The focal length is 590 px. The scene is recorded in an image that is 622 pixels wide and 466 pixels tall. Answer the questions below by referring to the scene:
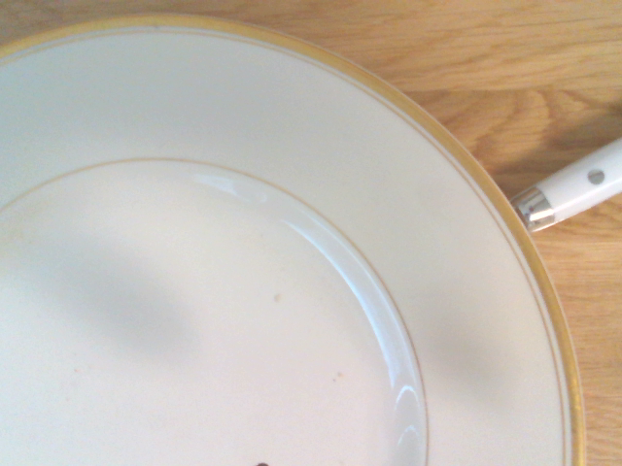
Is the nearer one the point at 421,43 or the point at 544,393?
the point at 544,393

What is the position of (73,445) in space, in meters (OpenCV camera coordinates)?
(-0.076, 0.069, 0.189)

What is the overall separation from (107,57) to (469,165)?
111mm

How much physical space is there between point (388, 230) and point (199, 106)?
0.07 meters

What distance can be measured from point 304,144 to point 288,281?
4.4cm

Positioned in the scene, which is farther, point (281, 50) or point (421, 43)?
point (421, 43)

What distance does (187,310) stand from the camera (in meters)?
0.19

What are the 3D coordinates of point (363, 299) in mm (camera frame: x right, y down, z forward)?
(16, 23, 185)

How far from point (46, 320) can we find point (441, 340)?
0.12m

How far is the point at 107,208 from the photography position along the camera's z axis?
190 millimetres

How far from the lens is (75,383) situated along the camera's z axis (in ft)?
0.62

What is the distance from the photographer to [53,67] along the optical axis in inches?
6.93

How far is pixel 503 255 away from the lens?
173mm

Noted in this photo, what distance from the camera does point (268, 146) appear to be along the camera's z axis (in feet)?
0.59

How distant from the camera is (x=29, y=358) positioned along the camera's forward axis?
19.1cm

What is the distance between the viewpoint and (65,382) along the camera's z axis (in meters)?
0.19

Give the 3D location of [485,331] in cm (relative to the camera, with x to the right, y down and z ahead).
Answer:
(5.1, 3.1, 17.5)

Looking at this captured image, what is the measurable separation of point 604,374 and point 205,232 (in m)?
0.14

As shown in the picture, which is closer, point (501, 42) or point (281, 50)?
point (281, 50)

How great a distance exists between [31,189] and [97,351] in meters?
0.06

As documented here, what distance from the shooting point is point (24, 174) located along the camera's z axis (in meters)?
0.19
